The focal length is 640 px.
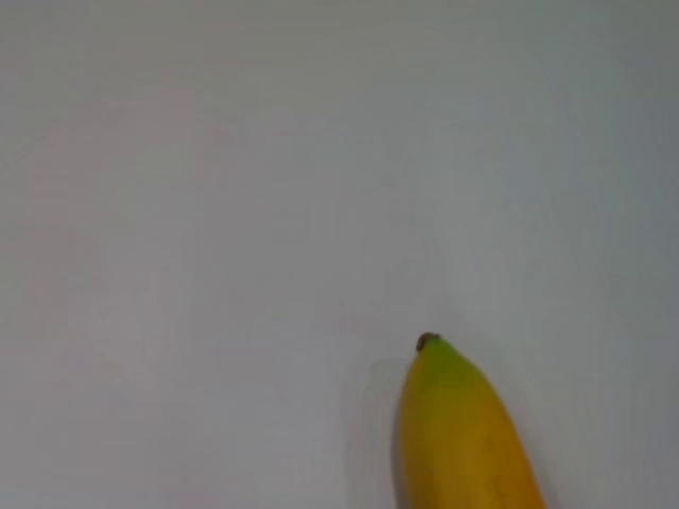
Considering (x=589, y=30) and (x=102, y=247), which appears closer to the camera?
(x=102, y=247)

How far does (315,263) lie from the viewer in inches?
9.86

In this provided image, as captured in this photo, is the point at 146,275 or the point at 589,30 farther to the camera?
the point at 589,30

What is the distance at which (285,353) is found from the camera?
9.01 inches

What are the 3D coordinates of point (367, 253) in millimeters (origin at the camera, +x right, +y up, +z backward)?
(14, 1, -254)

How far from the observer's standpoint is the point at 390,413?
21.8 cm

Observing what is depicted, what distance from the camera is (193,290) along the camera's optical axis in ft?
0.794

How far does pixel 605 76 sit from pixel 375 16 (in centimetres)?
11.9

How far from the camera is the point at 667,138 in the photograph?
29.8 centimetres

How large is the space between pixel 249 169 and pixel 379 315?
0.288ft

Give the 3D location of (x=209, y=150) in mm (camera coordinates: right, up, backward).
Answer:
(-53, 47, -281)

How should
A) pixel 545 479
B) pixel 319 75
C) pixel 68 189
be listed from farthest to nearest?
pixel 319 75
pixel 68 189
pixel 545 479

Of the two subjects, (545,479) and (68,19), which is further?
(68,19)

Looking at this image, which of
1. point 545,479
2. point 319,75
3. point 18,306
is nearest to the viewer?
point 545,479

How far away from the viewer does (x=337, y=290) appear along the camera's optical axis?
0.244 metres

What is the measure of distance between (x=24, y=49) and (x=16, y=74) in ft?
0.058

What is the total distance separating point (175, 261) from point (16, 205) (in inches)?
2.79

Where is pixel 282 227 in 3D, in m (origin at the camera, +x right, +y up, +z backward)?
(-0.020, 0.012, -0.259)

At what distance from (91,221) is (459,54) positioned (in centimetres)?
19.3

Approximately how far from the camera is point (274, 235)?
257 millimetres

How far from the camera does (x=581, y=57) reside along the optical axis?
327mm

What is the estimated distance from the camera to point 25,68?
30.6 centimetres

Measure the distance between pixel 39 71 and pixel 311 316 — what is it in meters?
0.182
